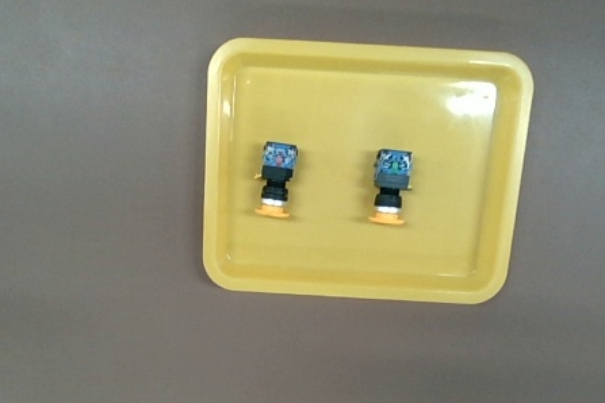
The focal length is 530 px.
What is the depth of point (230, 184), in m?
0.58
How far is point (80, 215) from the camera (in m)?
0.59
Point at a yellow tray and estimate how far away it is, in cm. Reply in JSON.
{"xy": [343, 100], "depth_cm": 56.3}
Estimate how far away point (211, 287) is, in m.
0.61
